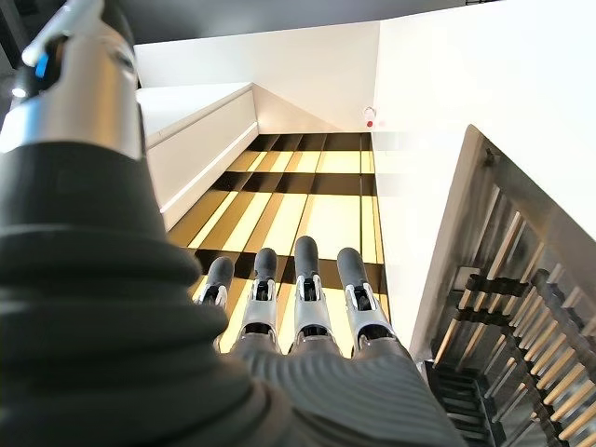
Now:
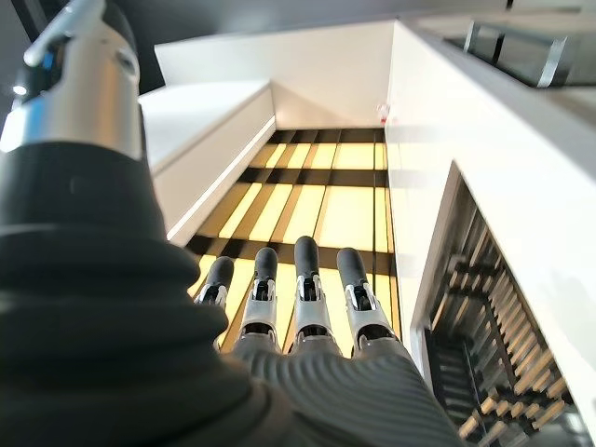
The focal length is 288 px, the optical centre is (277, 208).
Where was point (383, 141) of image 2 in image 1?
[369, 147]
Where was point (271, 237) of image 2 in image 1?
[246, 247]
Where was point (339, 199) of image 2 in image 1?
[323, 208]
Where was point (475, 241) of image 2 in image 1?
[495, 246]
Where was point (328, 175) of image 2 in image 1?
[311, 182]
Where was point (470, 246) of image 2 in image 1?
[487, 253]
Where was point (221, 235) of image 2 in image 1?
[191, 245]
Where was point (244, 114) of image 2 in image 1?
[222, 114]
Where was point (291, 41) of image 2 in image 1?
[275, 42]
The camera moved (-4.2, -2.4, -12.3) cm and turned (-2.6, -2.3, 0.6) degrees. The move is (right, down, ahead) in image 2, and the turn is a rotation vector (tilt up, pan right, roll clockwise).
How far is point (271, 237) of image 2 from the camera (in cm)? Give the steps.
Same point in image 1: (246, 247)
Lens distortion: small
Without the rotation = (246, 247) rotated by (2.6, 2.3, -0.6) degrees = (258, 234)
Disparity in x = 258 - 271 = -13 px
Pixels from centre = 258 - 277 = -19 px
Depth = (focal length × move right - pixels from centre × move ahead) / disparity = (288 × (-4.2) - (-19) × (-12.3)) / (-13) = (-1209.6 - 233.7) / (-13) = -1443.3 / (-13) = 111.0 cm
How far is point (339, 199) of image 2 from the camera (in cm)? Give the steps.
Same point in image 1: (323, 208)
Lens distortion: small
Without the rotation = (323, 208) rotated by (2.6, 2.3, -0.6) degrees = (335, 194)
Disparity in y = 194 - 199 = -5 px, too small to triangulate
Estimated depth ≈ 127.5 cm
